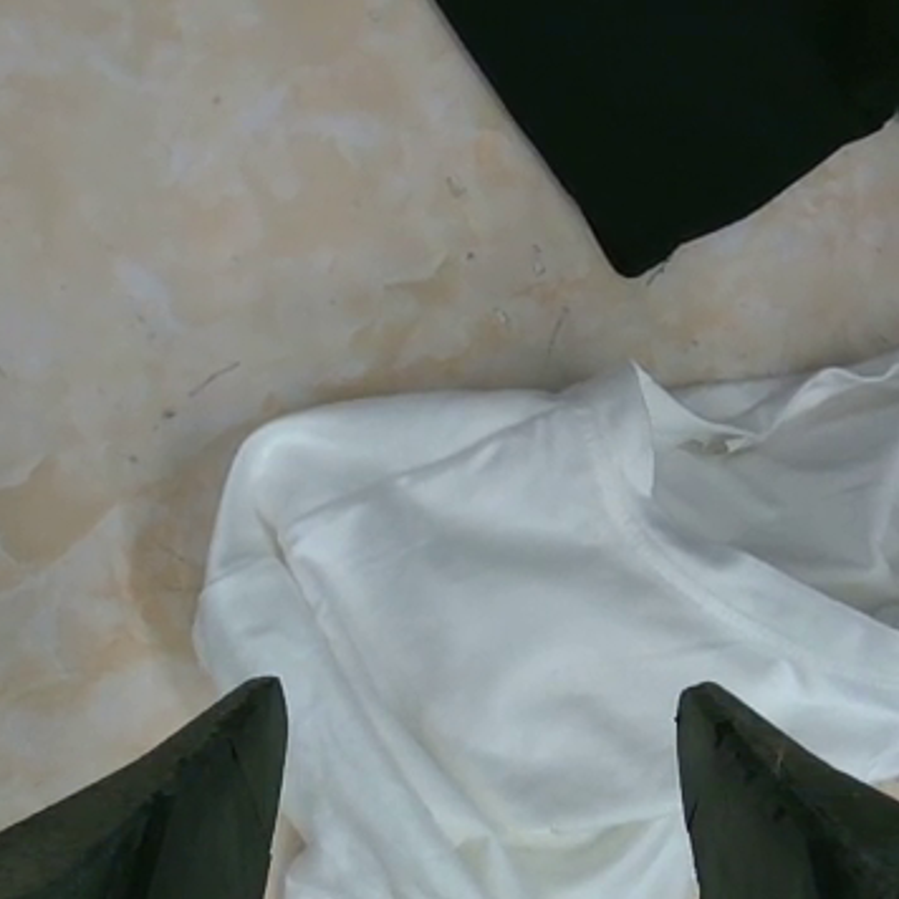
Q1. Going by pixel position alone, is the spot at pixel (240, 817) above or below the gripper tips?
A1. Below.

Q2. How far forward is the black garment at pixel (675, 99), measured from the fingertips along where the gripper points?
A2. 286 mm.

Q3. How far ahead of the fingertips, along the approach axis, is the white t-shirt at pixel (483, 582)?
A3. 106 mm.

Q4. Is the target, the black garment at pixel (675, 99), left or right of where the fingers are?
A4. Right.

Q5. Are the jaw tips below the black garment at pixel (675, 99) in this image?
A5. Yes.

